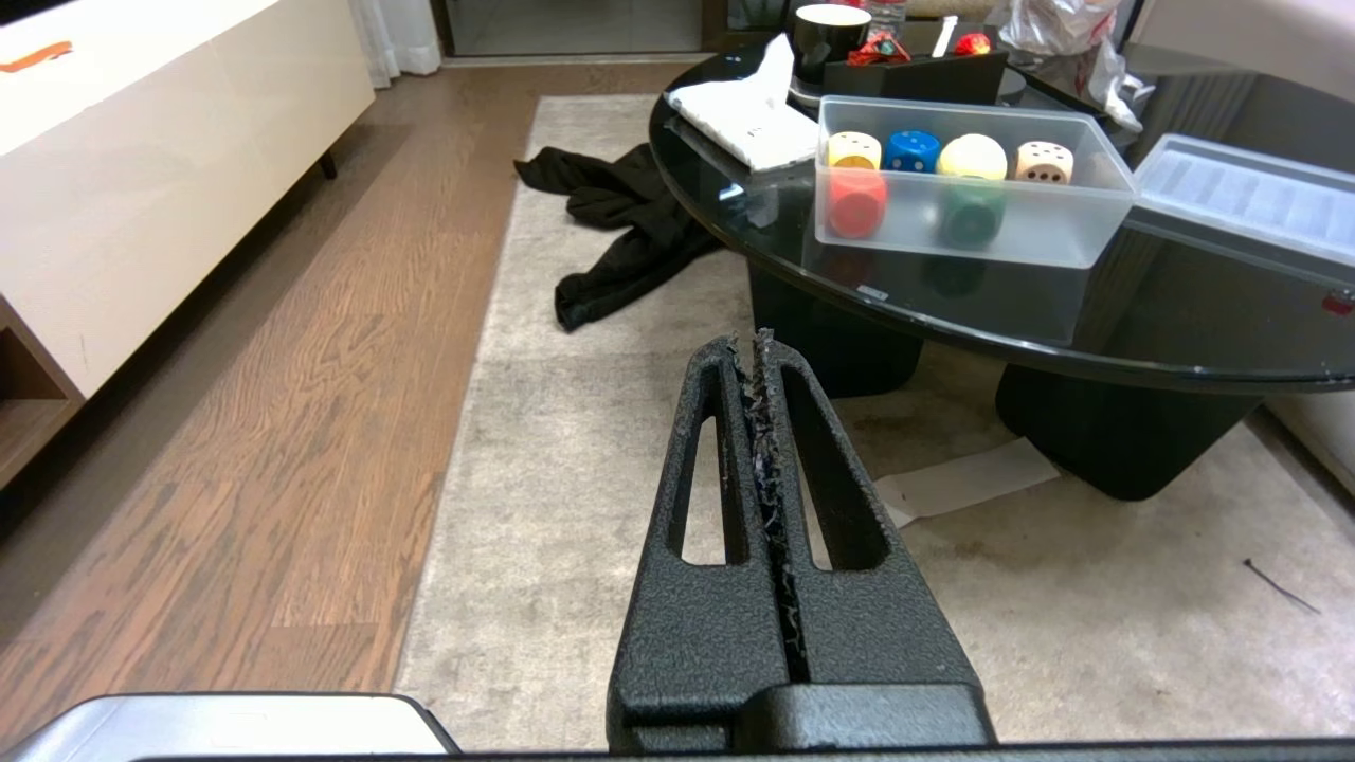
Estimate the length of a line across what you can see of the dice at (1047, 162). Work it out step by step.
True size ≈ 4.8 cm
Opposite edges: (1017, 159), (1072, 166)
Size in the image = √((1072 - 1017)² + (166 - 159)²) = 55 px
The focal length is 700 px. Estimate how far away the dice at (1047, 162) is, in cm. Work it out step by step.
Distance = focal length × true size / size in the image = 700 × 4.8 / 55 = 61.1 cm
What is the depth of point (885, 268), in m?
0.593
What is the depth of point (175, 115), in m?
1.059
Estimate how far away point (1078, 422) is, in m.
0.901
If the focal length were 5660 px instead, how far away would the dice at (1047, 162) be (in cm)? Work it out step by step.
Distance = focal length × true size / size in the image = 5660 × 4.8 / 55 = 494.0 cm
